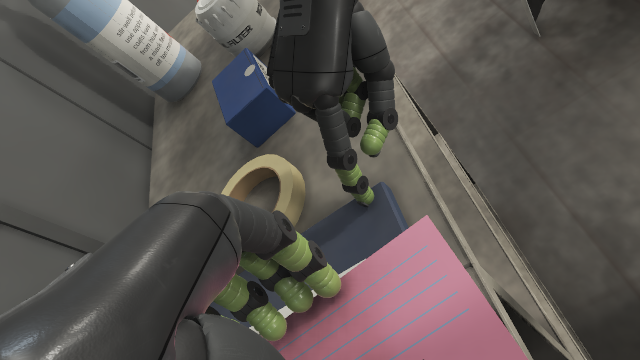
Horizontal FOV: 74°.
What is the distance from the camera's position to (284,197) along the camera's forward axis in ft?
1.278

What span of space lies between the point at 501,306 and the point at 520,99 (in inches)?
59.67

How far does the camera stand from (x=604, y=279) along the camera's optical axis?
3.858 feet

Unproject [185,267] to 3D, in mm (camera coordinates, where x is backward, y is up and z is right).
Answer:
(-103, -21, -32)

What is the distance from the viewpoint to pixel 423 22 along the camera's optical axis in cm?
211.7

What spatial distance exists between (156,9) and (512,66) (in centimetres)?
133.3

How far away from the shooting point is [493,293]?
0.271 metres

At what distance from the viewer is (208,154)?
544 mm

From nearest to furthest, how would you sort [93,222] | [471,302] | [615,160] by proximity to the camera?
1. [471,302]
2. [93,222]
3. [615,160]

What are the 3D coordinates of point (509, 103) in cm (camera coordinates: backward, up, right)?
(-161.3, 28.8, 71.2)

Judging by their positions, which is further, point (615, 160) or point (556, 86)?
point (556, 86)

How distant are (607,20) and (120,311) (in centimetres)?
189.7

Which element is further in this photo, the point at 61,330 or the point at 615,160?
the point at 615,160

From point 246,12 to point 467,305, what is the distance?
0.484 m

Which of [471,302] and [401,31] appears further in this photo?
[401,31]

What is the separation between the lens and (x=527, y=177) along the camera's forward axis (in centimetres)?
143.8

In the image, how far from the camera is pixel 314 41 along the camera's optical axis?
0.272 meters

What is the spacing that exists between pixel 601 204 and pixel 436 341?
4.427 ft

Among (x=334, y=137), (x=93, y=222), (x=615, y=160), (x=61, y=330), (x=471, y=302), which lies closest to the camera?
(x=61, y=330)

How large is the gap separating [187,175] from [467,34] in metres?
1.710

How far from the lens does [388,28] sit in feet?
7.412

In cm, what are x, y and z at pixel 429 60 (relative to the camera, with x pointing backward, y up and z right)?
(-196.9, 54.9, 50.3)

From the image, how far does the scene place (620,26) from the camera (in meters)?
1.494
